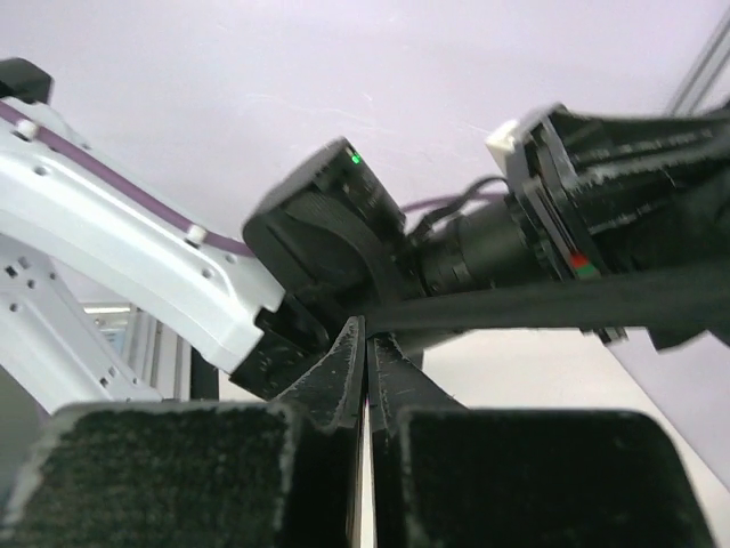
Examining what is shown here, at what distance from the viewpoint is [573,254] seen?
0.531 feet

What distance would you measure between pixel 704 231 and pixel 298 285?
16.3cm

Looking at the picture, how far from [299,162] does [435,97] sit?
0.197 meters

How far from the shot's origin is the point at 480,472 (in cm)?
3.1

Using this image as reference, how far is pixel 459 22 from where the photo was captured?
20.71 inches

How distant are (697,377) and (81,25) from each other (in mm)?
907

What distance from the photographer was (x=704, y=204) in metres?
0.137

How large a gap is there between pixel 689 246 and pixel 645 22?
2.018 ft

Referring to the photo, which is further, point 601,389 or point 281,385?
point 601,389

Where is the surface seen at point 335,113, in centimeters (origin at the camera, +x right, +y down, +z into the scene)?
(-4.2, -20.8, 55.8)

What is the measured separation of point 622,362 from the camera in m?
0.785

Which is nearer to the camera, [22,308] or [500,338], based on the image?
[22,308]

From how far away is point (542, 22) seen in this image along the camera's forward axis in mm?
550

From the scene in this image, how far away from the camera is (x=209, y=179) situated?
570 millimetres

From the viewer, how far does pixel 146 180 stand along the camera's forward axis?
548mm

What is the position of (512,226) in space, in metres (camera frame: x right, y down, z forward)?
(0.060, -0.022, 0.185)

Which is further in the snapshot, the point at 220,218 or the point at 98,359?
the point at 220,218
